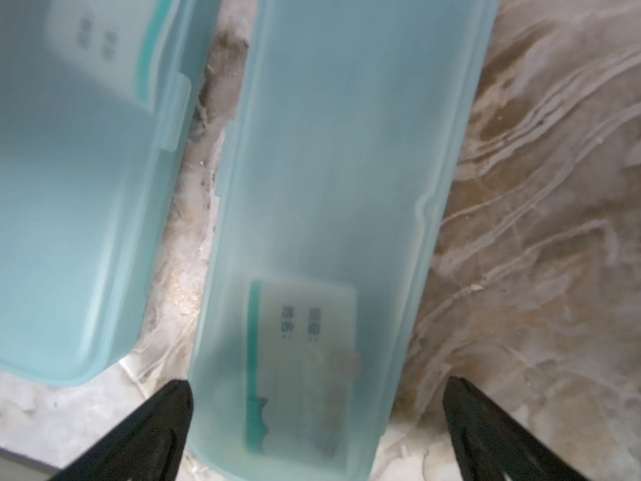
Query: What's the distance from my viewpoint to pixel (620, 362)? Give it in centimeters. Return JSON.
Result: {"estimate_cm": 10.4}
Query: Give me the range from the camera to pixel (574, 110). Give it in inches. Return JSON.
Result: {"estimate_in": 3.9}
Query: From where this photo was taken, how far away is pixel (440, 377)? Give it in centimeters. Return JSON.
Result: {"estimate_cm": 11.0}
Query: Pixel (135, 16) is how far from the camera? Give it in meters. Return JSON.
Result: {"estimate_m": 0.091}
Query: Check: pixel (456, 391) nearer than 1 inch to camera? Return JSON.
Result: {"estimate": false}
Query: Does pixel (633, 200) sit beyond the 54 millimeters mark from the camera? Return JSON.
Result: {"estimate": true}
